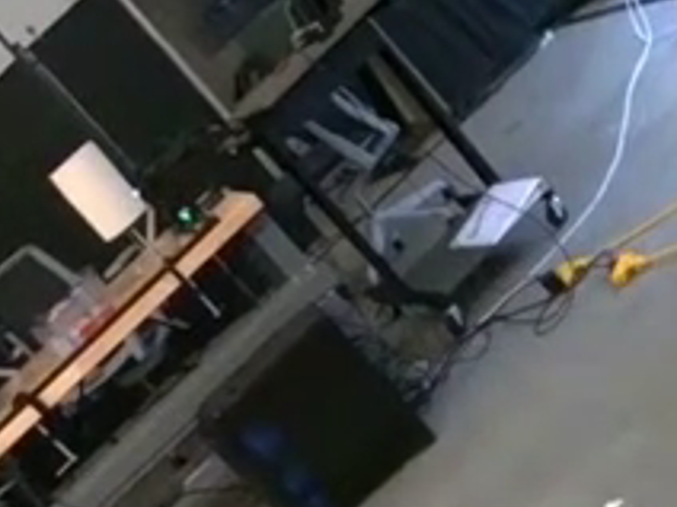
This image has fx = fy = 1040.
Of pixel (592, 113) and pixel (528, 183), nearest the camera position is pixel (528, 183).
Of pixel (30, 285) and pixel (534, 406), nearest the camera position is pixel (534, 406).
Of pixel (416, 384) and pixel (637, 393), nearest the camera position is pixel (637, 393).
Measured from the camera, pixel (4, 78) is 3.53 m away.
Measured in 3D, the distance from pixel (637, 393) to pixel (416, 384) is 0.92 m.
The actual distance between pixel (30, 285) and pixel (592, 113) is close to 2.30 m.
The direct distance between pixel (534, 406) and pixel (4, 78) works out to 2.09 m.
